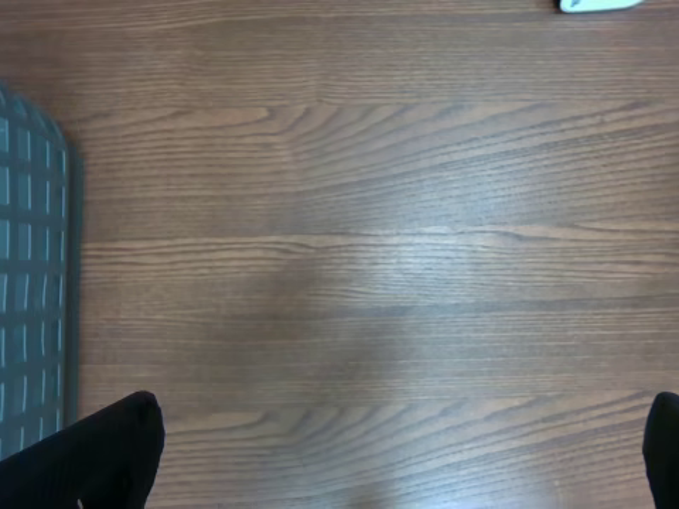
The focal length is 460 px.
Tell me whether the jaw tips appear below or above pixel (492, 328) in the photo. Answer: below
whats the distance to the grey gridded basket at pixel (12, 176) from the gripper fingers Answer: 37.2 cm
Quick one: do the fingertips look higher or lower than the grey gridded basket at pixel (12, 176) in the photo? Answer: lower
